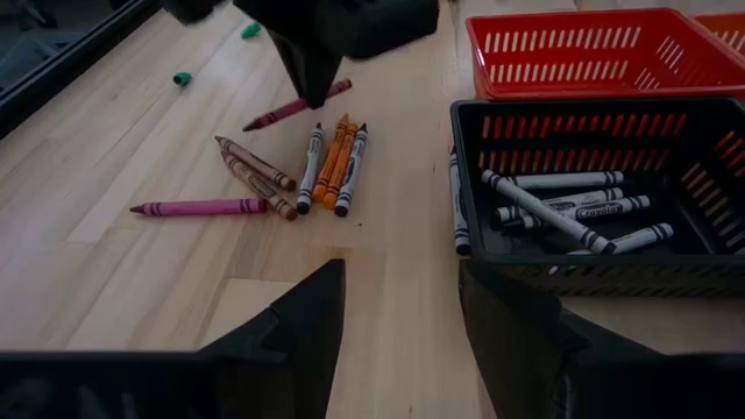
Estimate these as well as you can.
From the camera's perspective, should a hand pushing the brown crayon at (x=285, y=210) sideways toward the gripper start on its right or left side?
Left.
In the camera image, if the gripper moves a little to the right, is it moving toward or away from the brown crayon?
Away from.
